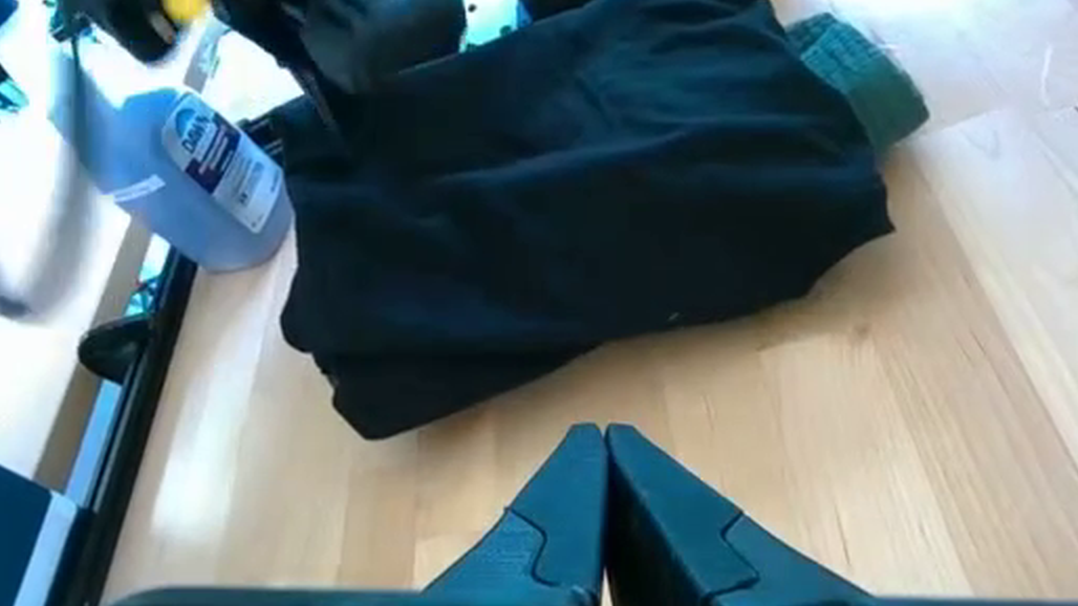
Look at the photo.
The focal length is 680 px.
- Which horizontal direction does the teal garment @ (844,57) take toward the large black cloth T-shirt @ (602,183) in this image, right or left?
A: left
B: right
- A
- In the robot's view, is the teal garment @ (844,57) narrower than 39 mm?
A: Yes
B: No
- A
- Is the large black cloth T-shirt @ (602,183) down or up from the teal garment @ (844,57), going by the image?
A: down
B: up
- A
